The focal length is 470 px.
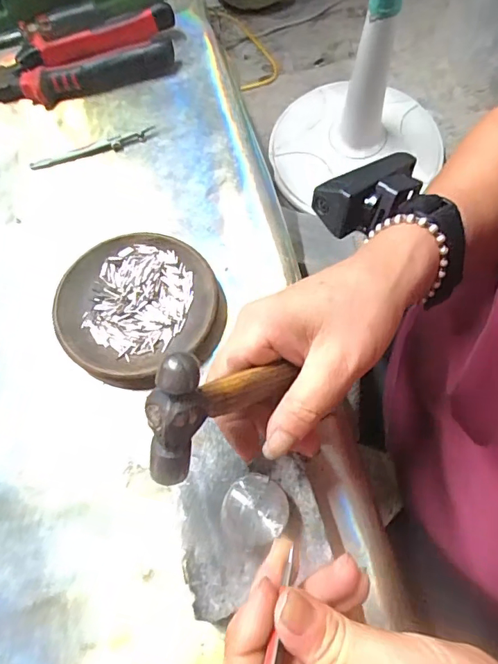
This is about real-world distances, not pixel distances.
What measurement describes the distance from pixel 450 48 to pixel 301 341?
116.2cm

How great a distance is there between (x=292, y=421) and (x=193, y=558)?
9.8 centimetres

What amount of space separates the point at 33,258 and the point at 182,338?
0.142 metres

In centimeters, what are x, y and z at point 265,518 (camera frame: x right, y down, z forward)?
(0.8, 9.5, 24.3)

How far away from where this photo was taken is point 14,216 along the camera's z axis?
0.388 metres

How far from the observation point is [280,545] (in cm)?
20.9

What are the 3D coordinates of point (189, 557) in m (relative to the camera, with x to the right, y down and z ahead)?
(-0.033, 0.122, 0.257)

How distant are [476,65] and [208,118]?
910 millimetres

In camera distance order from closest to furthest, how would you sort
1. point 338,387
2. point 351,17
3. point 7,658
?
1. point 338,387
2. point 7,658
3. point 351,17

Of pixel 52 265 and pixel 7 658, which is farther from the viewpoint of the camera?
pixel 52 265

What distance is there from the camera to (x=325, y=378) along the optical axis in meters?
0.227

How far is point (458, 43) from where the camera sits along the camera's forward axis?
107.1 centimetres

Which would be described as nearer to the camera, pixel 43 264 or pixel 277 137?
pixel 43 264

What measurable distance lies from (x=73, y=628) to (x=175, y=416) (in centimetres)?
17.8

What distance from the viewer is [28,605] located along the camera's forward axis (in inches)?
11.18

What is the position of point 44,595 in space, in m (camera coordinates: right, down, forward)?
(-0.123, 0.159, 0.285)

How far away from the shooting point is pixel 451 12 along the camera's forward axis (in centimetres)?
104.0

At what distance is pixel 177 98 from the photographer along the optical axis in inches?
16.73

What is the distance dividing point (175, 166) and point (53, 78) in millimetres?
137

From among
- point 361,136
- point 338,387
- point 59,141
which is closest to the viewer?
point 338,387

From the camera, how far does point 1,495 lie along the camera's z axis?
1.002ft

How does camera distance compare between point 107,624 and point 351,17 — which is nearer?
point 107,624

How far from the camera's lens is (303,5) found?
1265 millimetres
